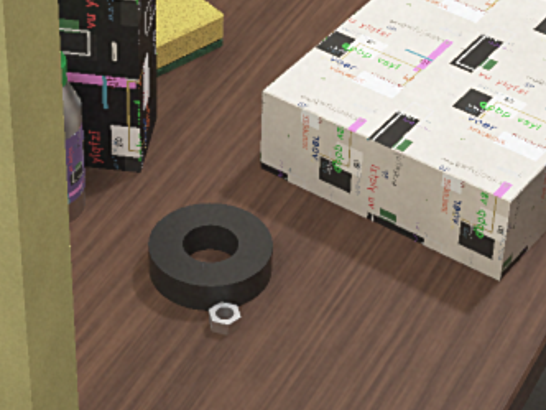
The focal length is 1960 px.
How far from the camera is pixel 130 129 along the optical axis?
117.1 cm

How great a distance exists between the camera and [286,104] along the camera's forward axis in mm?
1154

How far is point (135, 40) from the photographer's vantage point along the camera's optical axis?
1.128 metres

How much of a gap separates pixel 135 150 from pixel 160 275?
0.108 metres

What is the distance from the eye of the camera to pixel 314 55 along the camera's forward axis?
1.188 m

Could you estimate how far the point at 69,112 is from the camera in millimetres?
1111

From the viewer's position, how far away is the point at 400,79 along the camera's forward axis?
1.171 meters

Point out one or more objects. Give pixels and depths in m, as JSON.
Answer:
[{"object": "nut", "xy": [224, 325], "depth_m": 1.084}, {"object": "box", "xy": [461, 109], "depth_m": 1.151}]

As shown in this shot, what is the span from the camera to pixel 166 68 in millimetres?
1267

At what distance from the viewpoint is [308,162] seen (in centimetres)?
117.0

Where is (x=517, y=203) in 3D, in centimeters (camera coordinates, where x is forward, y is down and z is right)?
(110.0, -0.1, 13.6)

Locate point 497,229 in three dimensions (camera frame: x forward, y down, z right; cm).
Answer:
(110.7, 1.4, 12.6)
